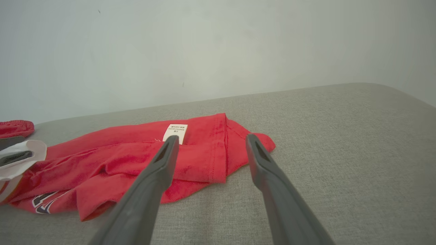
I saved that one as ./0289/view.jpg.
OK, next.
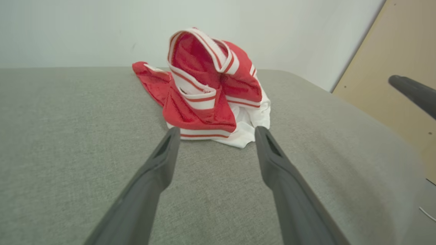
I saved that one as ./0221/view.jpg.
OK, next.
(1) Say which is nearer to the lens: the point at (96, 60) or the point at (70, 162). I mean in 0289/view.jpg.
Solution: It looks like the point at (70, 162) is nearer.
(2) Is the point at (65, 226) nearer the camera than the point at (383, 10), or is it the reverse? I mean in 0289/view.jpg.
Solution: Closer: the point at (65, 226)
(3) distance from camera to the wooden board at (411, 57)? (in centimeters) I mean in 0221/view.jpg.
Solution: Estimated at 70.5 cm.
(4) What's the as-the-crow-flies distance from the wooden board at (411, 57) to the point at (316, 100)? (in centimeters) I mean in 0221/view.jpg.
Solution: Close to 60.1 cm.
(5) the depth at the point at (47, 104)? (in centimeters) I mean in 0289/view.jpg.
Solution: About 62.3 cm from the camera.
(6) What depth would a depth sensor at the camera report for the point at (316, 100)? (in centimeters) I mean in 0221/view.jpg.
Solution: 47.0 cm, roughly.
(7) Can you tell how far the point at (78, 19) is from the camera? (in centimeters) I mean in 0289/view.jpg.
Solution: 46.2 cm or so.
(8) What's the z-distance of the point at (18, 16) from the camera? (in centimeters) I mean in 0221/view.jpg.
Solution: It's roughly 34.2 cm from the lens.
